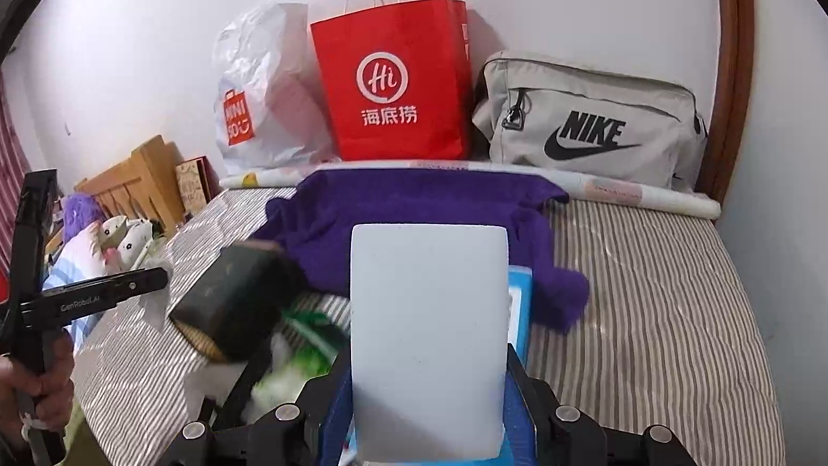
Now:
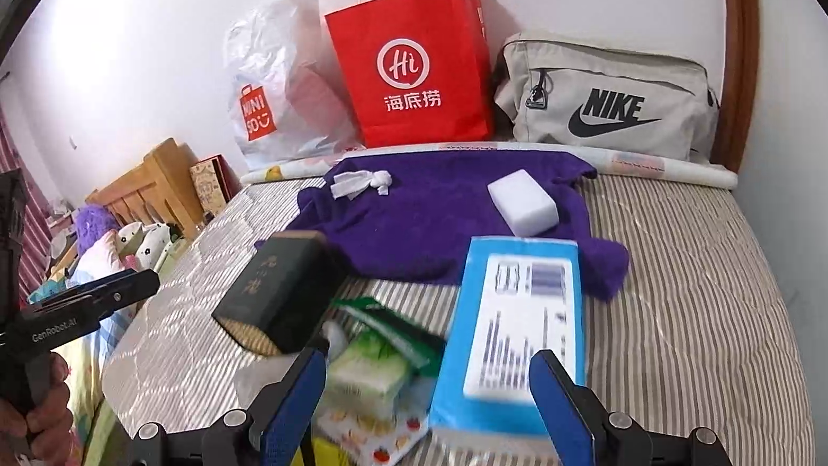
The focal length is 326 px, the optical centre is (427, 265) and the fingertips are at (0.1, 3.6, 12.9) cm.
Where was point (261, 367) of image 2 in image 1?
[211, 373]
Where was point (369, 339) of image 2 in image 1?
[310, 355]
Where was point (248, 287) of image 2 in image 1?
[203, 293]
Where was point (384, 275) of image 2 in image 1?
[339, 290]
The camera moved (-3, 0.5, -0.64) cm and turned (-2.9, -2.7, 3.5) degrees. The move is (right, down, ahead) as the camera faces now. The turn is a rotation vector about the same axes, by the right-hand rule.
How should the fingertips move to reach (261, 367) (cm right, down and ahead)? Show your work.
Same point in image 1: (211, 373)
Lens distortion: too large to triangulate
Estimated depth ≈ 24.1 cm
Right of the camera ≈ -14.1 cm
Down from the camera ≈ 8.6 cm
From the fingertips = (right, down, depth) - fingertips = (-14.1, 8.6, 24.1) - (0.1, 3.6, 12.9) = (-14.2, 5.0, 11.2) cm
Would the fingertips close on that exact spot? no
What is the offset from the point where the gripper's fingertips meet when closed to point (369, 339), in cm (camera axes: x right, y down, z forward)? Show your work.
Same point in image 1: (310, 355)
Lens distortion: too large to triangulate
Estimated depth ≈ 25.7 cm
Right of the camera ≈ -4.7 cm
Down from the camera ≈ 6.0 cm
From the fingertips = (right, down, depth) - fingertips = (-4.7, 6.0, 25.7) - (0.1, 3.6, 12.9) = (-4.8, 2.4, 12.8) cm
Would the fingertips close on that exact spot? no
